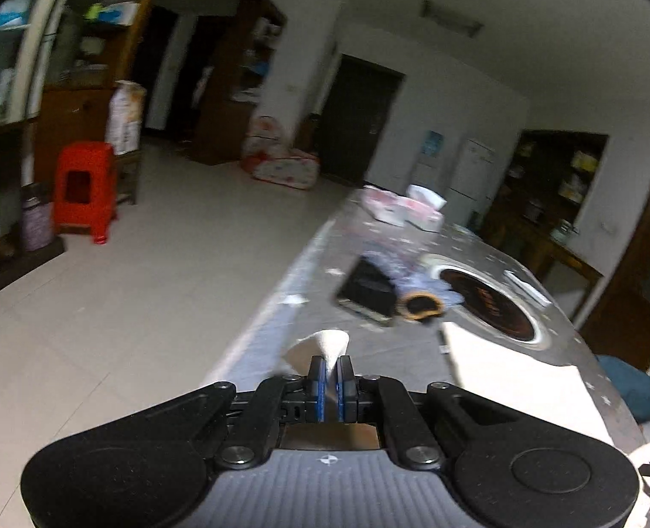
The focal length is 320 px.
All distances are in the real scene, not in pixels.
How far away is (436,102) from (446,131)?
49.1 cm

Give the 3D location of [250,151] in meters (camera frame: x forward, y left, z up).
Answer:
(3.923, 0.985, 1.497)

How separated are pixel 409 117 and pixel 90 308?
15.522 feet

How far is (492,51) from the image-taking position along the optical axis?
320.5 centimetres

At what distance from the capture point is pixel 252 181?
3.302 m

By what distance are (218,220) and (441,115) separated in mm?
3874

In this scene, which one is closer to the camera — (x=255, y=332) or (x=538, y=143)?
(x=255, y=332)

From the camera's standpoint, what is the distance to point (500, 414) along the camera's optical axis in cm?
6.8

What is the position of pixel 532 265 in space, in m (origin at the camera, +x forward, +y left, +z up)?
(1.984, -1.537, 0.015)

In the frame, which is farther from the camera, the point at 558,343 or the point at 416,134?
the point at 416,134

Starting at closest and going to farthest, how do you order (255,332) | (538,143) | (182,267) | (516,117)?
(255,332) → (182,267) → (538,143) → (516,117)

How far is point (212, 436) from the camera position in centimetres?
6.5

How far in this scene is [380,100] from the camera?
4.409 meters

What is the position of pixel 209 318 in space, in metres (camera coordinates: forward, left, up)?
(1.258, 0.489, -0.225)

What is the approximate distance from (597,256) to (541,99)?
312.7 cm

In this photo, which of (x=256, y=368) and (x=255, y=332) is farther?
(x=255, y=332)

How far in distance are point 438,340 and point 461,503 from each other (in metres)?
0.352

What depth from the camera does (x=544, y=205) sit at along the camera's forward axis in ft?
10.570

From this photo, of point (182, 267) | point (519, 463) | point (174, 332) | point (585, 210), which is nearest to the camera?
point (519, 463)

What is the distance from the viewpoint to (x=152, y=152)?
3.309 meters

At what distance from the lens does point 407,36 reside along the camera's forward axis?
380.2cm

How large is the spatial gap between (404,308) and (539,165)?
4.466 metres

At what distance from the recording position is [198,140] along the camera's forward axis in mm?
3411
